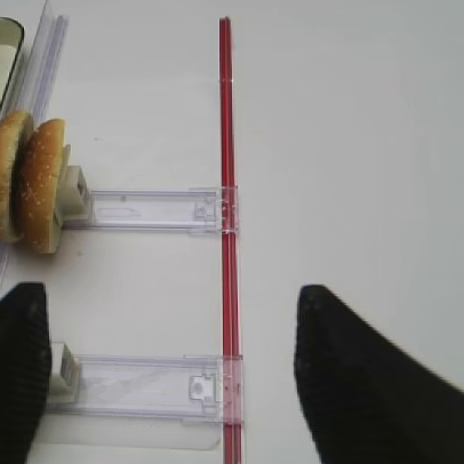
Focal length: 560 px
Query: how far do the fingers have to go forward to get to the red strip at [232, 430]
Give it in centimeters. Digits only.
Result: 14.6
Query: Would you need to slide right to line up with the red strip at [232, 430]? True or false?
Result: True.
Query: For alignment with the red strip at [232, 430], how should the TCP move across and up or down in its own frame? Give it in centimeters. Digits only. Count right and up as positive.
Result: (3.5, -18.2)
